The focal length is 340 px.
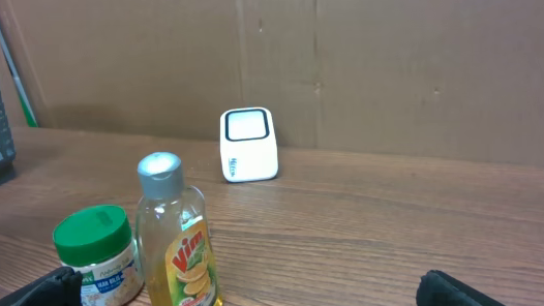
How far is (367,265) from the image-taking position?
357mm

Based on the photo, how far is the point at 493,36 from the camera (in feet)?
1.611

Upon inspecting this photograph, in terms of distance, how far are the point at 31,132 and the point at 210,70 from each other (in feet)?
1.868

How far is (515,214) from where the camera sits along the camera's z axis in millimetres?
424

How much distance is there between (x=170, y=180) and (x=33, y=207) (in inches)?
16.17

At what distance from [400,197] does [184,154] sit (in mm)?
410

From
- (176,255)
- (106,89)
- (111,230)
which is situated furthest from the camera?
(106,89)

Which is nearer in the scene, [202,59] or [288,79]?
[288,79]

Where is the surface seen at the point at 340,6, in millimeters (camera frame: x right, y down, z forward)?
(109, -233, 544)

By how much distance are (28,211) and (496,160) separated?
0.744 m

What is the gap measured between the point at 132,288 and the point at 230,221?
0.153 metres

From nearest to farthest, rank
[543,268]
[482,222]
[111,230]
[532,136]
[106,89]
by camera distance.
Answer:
1. [111,230]
2. [543,268]
3. [482,222]
4. [532,136]
5. [106,89]

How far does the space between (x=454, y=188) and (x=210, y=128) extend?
47.4 cm

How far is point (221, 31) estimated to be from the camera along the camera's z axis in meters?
0.629

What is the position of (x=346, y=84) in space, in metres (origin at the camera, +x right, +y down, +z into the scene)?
(0.129, -0.118, 0.588)

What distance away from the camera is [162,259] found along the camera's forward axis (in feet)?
0.807

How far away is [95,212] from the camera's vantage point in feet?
1.070

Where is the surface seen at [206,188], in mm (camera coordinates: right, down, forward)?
(-105, 57, 531)

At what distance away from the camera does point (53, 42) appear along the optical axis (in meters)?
0.814

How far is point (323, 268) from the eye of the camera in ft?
1.170

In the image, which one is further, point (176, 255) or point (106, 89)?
point (106, 89)

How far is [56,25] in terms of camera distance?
78.7 cm

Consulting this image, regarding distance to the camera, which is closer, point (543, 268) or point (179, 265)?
point (179, 265)
